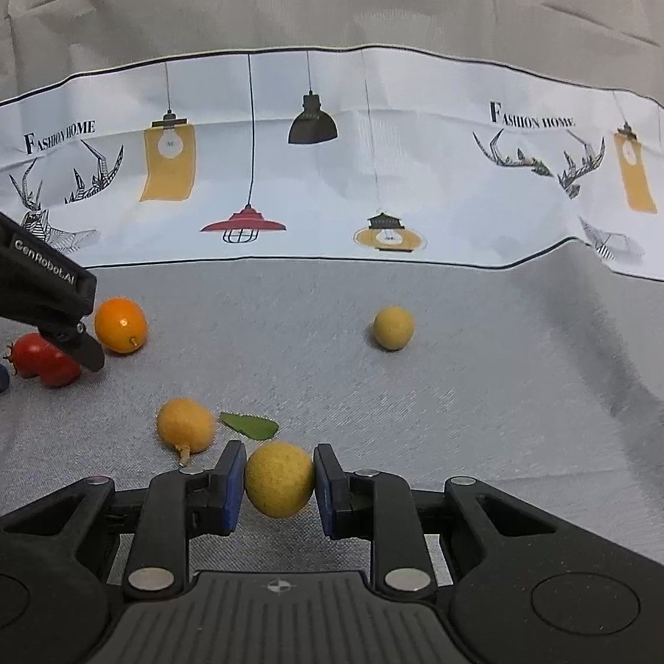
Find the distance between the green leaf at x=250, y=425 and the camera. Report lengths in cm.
22.8 cm

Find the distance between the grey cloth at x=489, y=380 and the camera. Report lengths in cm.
24.3 cm

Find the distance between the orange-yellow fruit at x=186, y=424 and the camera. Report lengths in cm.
20.8 cm

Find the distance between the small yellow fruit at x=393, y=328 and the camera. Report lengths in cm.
26.5 cm

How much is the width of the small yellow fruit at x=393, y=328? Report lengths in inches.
1.0 in

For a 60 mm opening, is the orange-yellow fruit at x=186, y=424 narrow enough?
yes

